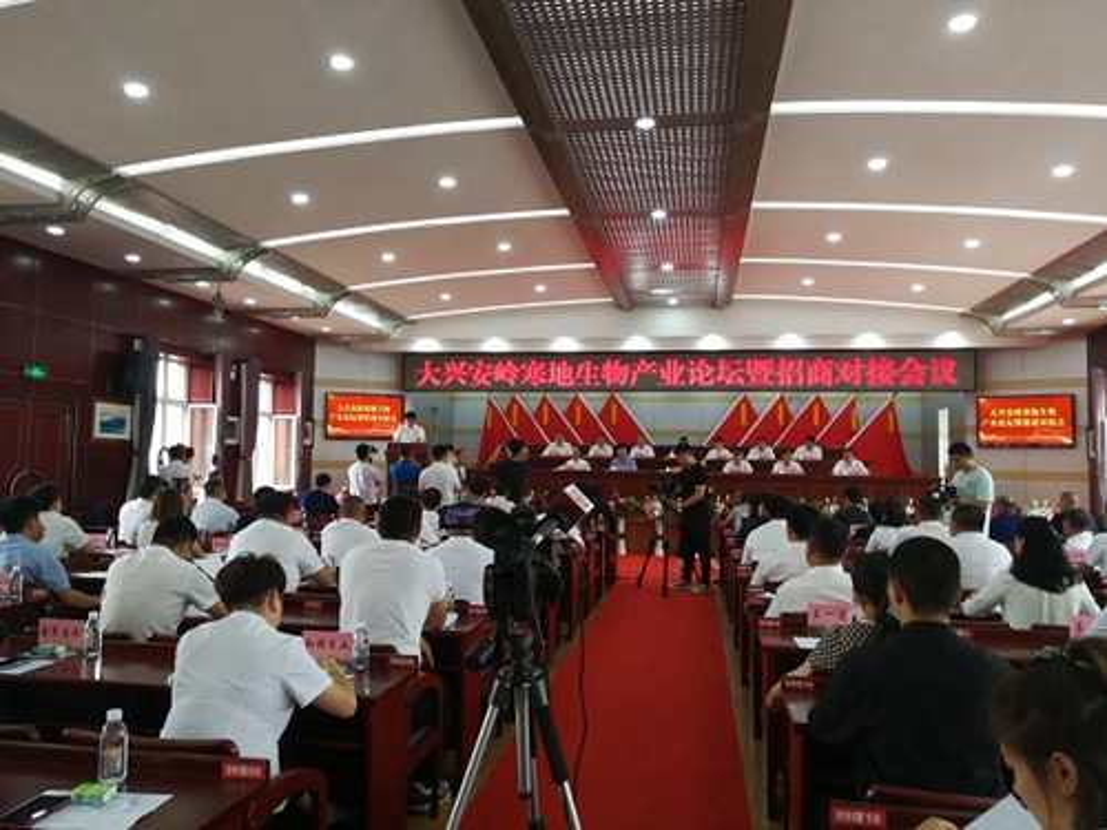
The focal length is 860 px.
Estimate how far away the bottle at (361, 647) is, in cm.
307.6
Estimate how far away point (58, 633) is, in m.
3.28
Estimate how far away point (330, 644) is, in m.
3.08
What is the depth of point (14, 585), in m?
4.87
